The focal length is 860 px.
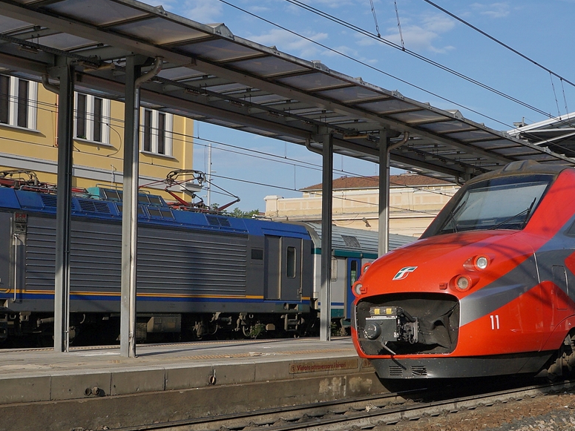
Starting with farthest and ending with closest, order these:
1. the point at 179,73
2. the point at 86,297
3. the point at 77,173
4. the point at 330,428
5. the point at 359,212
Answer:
the point at 359,212
the point at 77,173
the point at 86,297
the point at 179,73
the point at 330,428

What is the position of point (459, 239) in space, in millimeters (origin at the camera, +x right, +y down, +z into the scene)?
(2205, 314, 10878)

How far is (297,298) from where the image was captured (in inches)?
942

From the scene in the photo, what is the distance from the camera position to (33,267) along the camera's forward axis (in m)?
17.6

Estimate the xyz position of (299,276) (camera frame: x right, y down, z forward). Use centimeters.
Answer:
(35, 171, 2408)

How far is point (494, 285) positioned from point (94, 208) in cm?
1145

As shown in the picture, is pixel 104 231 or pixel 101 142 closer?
pixel 104 231

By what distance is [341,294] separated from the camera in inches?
993

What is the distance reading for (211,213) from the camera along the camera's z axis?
2200 centimetres

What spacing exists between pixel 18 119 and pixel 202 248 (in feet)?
40.8

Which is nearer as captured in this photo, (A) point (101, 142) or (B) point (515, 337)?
(B) point (515, 337)

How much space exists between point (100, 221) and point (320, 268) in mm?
7735

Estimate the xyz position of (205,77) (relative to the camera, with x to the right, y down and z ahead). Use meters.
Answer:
(-1.34, -2.29, 14.58)

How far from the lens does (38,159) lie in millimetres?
30637

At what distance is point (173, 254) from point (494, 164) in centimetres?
804

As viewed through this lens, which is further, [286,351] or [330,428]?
[286,351]

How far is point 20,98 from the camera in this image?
30.3 meters

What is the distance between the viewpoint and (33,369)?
36.2 ft

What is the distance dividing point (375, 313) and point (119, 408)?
3.32m

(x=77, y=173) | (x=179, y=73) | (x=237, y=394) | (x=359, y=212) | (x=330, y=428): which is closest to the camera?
(x=330, y=428)

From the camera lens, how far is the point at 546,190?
37.4ft

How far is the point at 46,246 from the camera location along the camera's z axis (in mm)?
17962

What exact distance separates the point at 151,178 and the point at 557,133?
1705 centimetres
